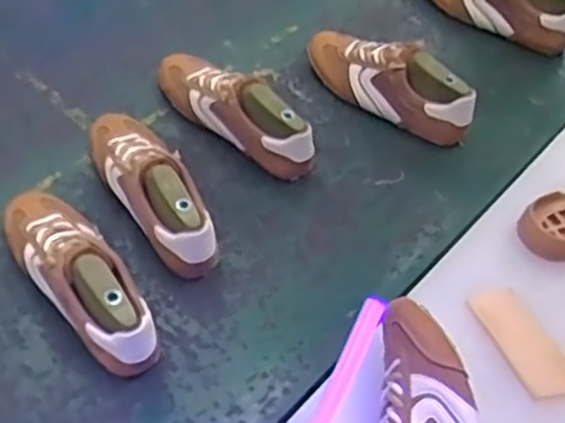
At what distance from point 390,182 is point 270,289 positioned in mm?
244

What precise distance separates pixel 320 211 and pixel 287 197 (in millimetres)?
48

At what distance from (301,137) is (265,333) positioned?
26.4cm

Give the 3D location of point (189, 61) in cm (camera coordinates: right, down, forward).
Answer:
(-13.1, -21.1, 99.7)

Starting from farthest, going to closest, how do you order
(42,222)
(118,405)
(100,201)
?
1. (100,201)
2. (42,222)
3. (118,405)

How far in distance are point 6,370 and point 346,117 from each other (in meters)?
0.577

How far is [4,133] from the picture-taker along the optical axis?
93.5 cm

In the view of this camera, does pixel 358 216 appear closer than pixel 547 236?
No

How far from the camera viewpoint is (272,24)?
115.2 cm

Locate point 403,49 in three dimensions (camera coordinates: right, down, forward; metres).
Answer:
(0.168, -0.226, 0.995)

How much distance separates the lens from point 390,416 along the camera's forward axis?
23.62 inches

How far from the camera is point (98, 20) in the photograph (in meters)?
1.111

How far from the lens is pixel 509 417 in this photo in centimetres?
66.6

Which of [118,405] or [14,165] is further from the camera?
[14,165]

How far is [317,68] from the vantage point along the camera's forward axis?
106.2 centimetres

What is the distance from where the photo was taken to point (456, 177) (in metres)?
0.958

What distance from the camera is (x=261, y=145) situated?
2.986 feet

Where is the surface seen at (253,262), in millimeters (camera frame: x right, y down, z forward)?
(-34, 61, 828)

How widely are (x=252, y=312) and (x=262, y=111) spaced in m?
0.267

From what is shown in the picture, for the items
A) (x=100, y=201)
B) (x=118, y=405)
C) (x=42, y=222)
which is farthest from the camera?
(x=100, y=201)

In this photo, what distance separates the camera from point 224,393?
27.69 inches

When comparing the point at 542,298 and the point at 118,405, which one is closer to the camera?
the point at 118,405

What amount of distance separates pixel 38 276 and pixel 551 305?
556mm
